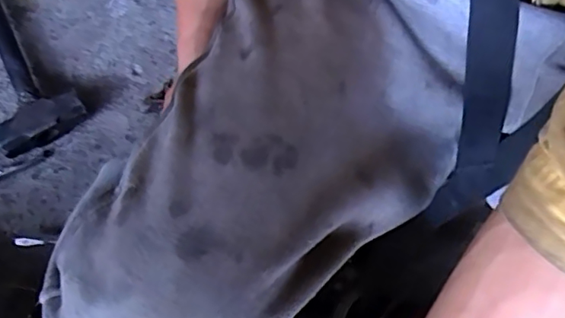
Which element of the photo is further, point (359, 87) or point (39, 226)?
point (39, 226)

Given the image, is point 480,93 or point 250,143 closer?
point 250,143

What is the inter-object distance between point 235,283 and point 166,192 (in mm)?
56

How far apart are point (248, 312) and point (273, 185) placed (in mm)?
65

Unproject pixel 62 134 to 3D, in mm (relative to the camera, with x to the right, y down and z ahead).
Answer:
(-340, -37, 767)

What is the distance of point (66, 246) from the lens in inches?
10.77

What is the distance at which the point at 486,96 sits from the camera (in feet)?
1.362

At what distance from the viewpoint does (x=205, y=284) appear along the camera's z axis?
0.245 meters

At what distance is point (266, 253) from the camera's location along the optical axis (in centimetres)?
26.5

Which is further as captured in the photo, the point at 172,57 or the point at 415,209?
the point at 172,57

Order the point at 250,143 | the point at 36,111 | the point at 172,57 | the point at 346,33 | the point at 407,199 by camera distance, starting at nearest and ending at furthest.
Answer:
1. the point at 250,143
2. the point at 346,33
3. the point at 407,199
4. the point at 36,111
5. the point at 172,57

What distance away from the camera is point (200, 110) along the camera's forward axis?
0.968ft

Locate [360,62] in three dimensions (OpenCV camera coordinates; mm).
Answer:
(53, -67, 361)

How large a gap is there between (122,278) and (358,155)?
173 millimetres

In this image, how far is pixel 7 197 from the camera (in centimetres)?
74.3

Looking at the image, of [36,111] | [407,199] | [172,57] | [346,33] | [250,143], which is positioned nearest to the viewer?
[250,143]

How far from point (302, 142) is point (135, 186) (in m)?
0.096

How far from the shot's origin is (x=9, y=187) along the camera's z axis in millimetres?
747

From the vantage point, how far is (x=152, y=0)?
33.52 inches

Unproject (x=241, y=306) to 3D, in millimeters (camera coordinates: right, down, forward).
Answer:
(-20, 70, 253)

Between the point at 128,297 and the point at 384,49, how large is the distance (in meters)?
0.260

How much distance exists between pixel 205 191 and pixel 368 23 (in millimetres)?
191

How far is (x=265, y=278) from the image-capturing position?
26.4 centimetres
